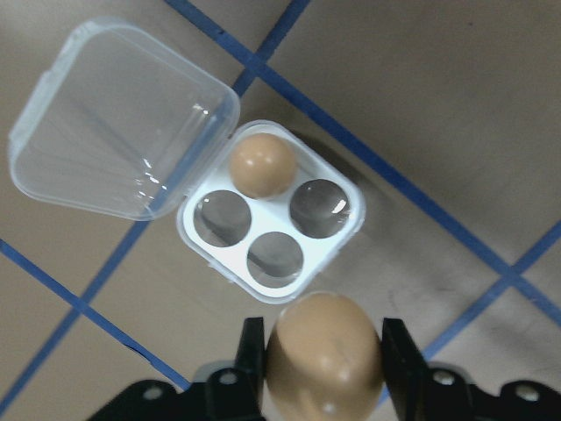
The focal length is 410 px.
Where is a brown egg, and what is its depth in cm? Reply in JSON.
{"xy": [264, 158], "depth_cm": 23.4}
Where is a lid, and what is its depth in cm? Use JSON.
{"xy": [119, 131], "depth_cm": 29.8}
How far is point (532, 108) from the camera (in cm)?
26.7
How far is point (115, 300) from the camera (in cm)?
33.2
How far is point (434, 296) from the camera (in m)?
0.304
